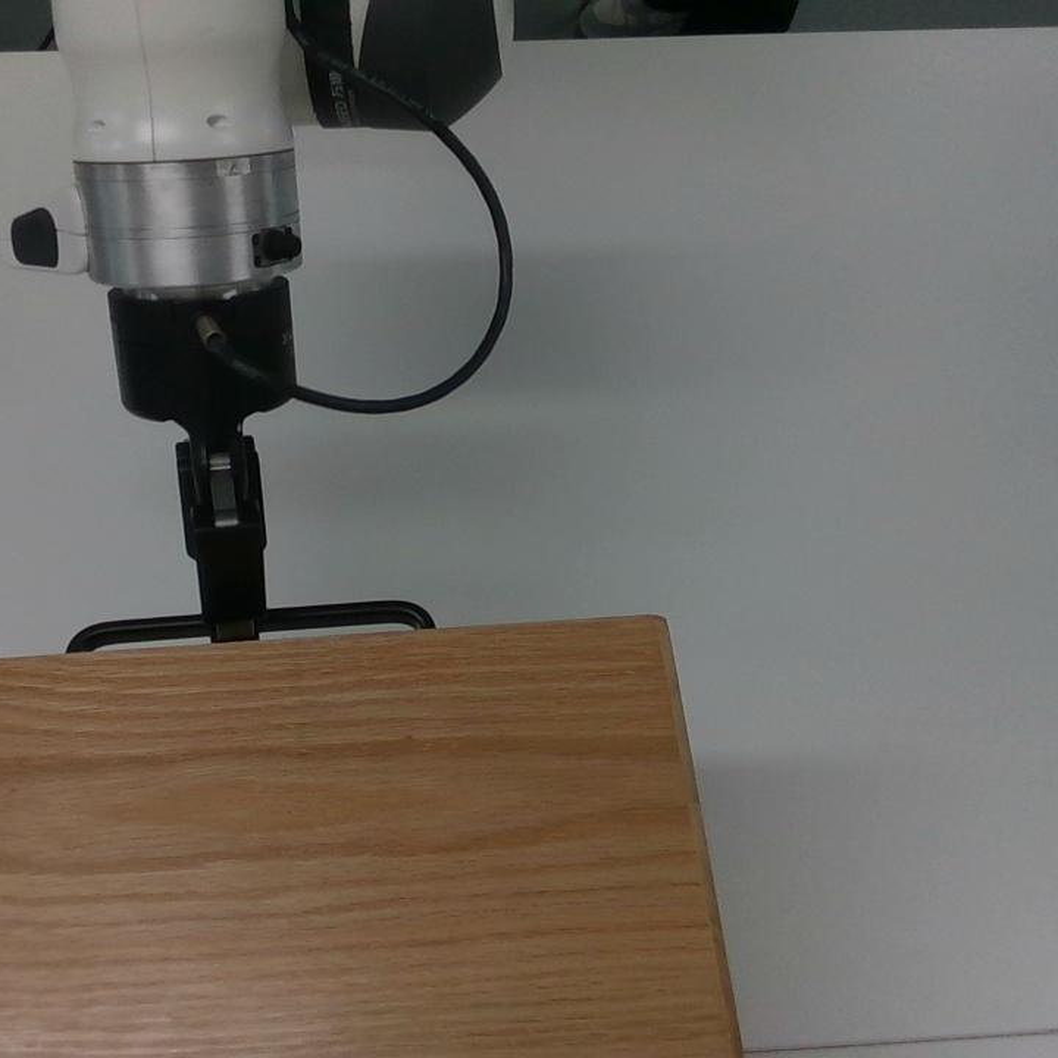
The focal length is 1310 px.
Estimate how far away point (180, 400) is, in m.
0.523
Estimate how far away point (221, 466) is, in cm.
53.2
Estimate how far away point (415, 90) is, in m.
0.558
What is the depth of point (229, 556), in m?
0.530
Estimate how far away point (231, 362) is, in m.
0.521
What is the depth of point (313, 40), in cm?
54.7
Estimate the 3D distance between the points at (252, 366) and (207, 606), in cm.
10.1
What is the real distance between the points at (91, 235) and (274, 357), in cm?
8.5
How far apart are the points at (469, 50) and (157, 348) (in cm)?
18.4
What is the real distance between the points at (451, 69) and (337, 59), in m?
0.049
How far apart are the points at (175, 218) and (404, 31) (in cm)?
13.2
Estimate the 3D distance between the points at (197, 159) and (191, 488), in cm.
13.7
